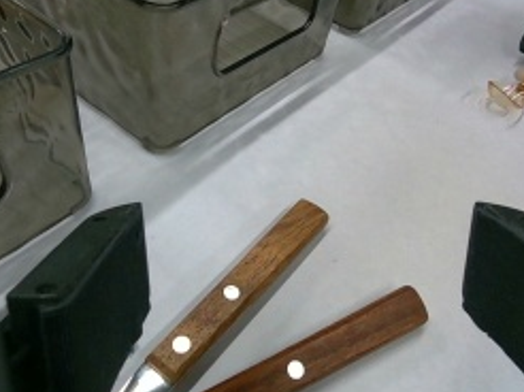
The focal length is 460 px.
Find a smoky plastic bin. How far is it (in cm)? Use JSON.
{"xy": [197, 20], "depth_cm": 18.5}
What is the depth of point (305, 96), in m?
0.275
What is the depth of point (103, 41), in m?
0.198
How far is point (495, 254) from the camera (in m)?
0.088
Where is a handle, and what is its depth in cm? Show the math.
Pixel: (305, 363)
Edge pixels: (296, 343), (316, 380)
Size in pixels = sqrt((316 - 296)^2 + (380 - 343)^2) = 42 px
Real size ≈ 1.4 cm
Distance from the camera = focal length * real size / size in pixels = 460 * 1.4 / 42 = 15.3 cm
